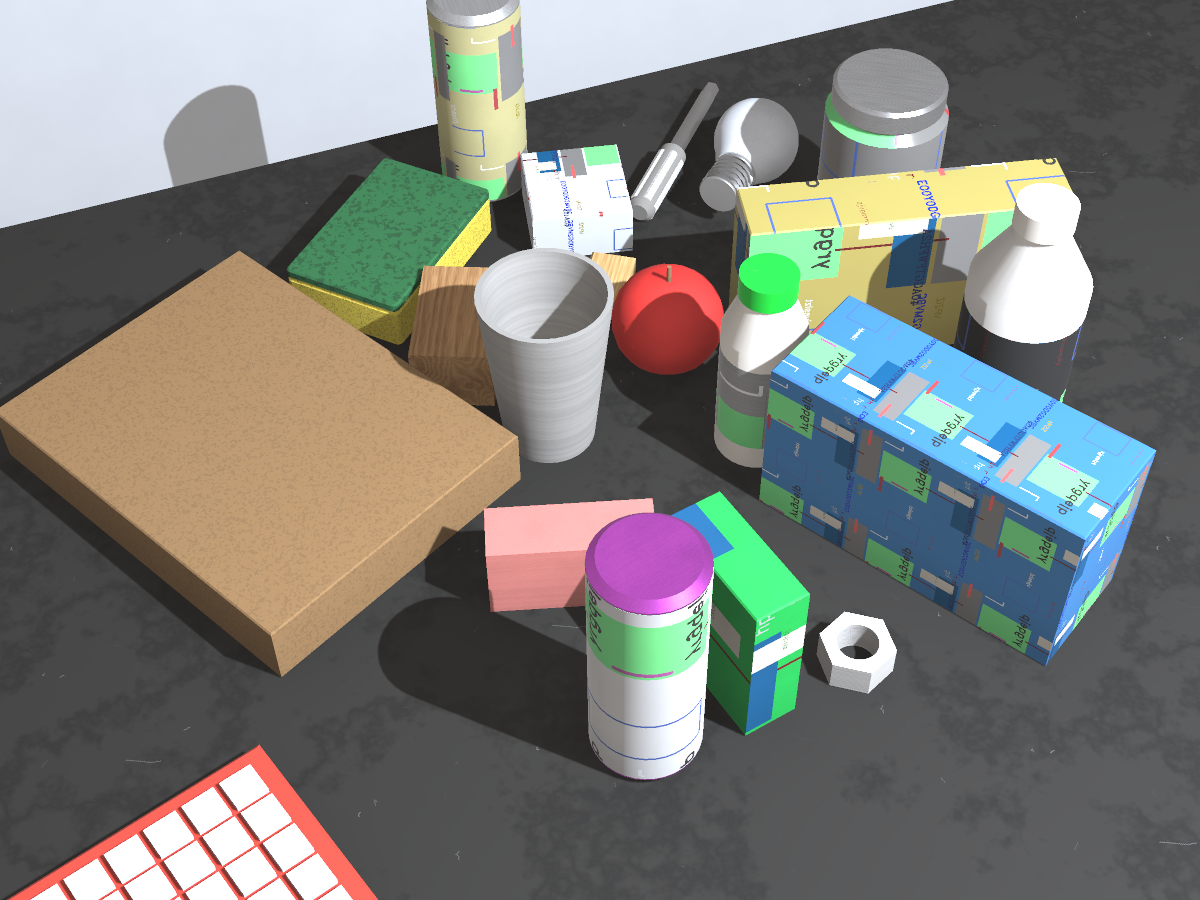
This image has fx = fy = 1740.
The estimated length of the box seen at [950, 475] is 0.19 metres.
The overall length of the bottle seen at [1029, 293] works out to 0.10 metres.
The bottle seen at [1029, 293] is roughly 0.06 metres across.
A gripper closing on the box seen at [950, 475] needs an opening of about 0.12 metres.
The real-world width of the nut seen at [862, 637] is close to 0.04 metres.
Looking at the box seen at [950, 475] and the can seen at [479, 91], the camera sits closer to the box.
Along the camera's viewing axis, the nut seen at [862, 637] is 0.84 metres out.
